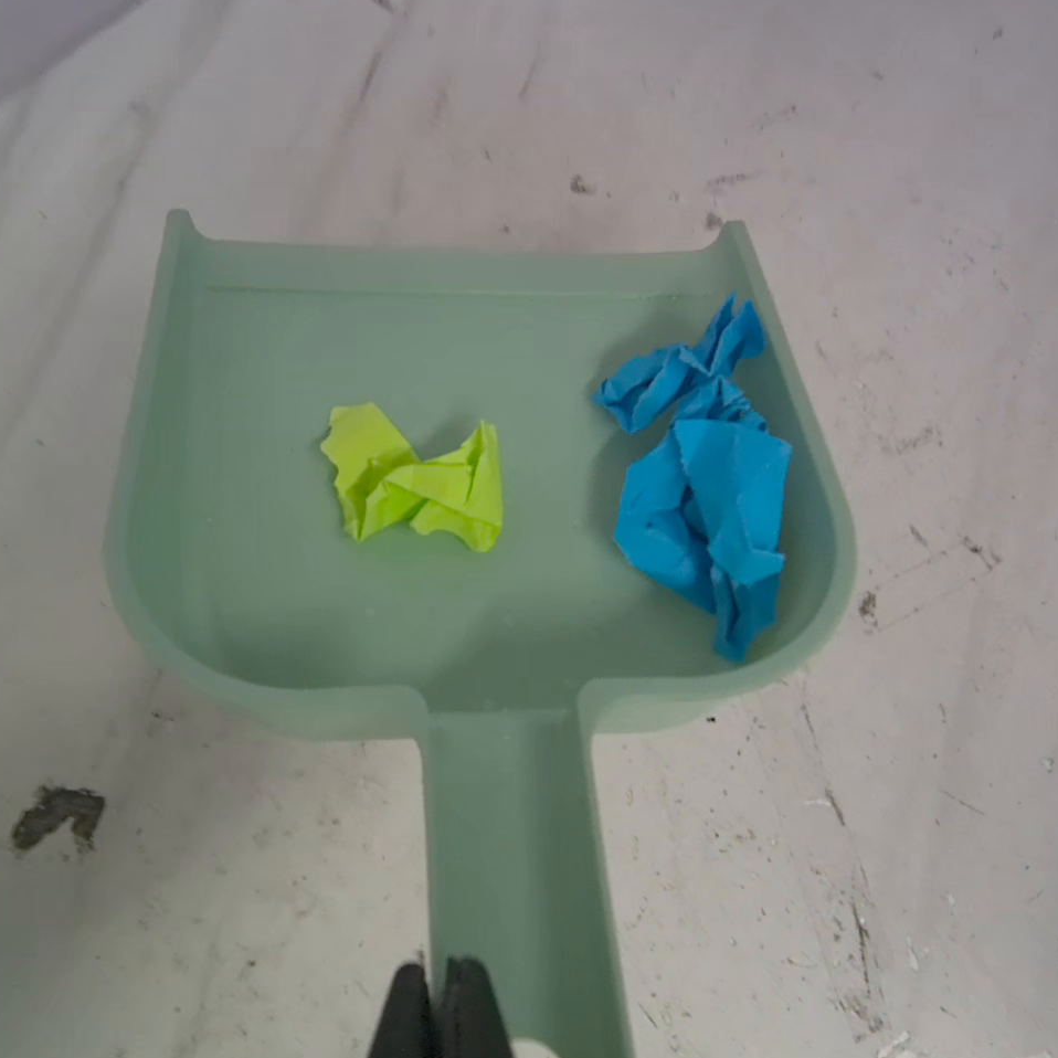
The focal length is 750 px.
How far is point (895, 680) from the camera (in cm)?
24.7
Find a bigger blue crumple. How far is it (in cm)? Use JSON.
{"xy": [701, 503], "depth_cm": 15.1}
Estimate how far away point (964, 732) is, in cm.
24.1
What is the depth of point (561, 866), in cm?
10.6
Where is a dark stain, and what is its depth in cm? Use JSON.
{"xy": [61, 806], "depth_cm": 25.4}
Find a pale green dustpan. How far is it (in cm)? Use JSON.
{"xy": [496, 655], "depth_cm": 15.3}
